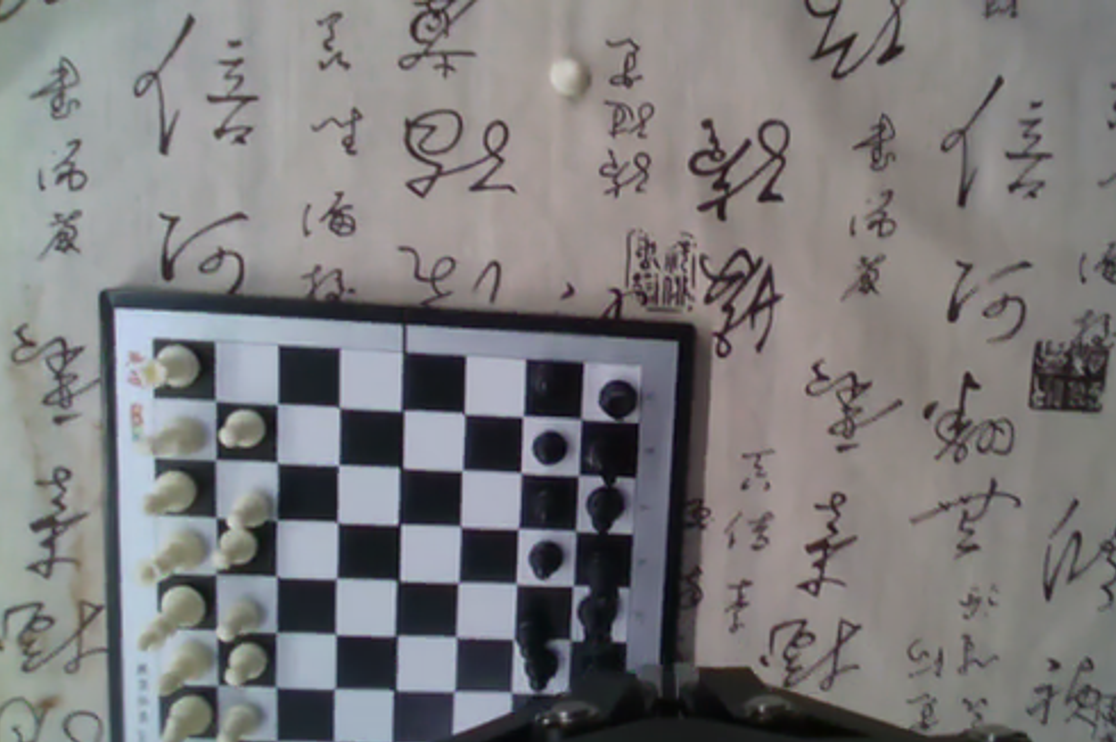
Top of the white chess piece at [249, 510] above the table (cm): 1.7
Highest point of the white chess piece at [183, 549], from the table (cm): 1.9
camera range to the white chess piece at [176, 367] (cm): 37.8
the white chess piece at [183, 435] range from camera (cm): 37.9
